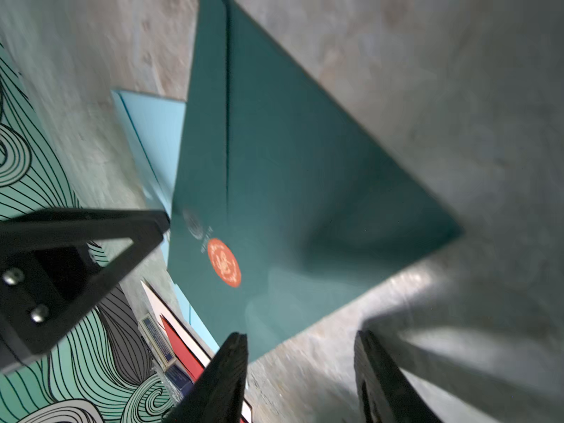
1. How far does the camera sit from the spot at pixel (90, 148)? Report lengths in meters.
0.274 metres
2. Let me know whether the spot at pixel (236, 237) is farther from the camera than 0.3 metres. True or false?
False
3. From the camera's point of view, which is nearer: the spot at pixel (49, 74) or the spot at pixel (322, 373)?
The spot at pixel (322, 373)
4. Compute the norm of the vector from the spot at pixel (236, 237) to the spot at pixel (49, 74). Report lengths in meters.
0.307 metres
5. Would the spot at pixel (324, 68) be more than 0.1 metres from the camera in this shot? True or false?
False
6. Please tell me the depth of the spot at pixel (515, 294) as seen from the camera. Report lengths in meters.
0.053 metres
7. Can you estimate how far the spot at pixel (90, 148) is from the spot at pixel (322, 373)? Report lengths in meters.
0.311 metres
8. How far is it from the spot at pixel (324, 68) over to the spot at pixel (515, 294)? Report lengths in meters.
0.070 metres
